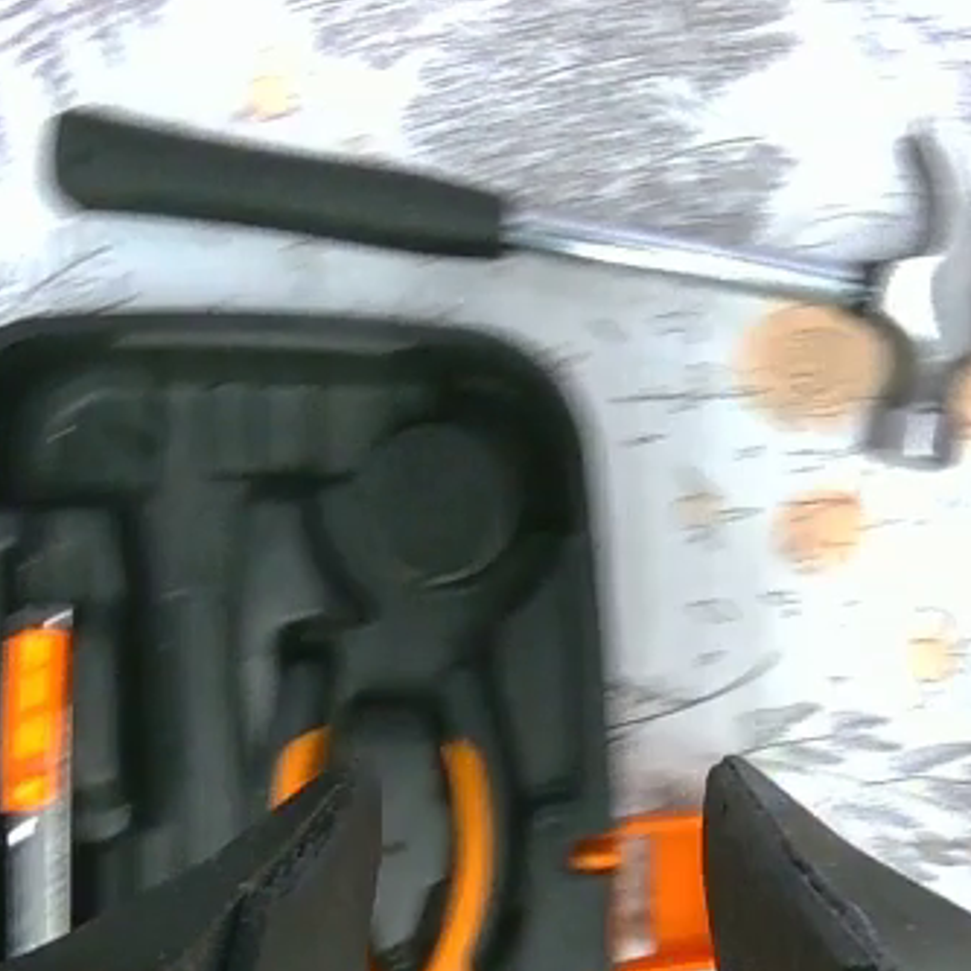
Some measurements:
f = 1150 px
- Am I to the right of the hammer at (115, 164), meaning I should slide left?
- yes
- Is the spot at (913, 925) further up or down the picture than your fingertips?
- down
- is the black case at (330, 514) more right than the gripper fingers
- no
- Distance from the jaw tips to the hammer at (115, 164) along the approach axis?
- 16.1 centimetres
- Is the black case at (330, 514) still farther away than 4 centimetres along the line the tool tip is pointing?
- yes
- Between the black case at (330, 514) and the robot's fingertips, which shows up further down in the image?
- the robot's fingertips
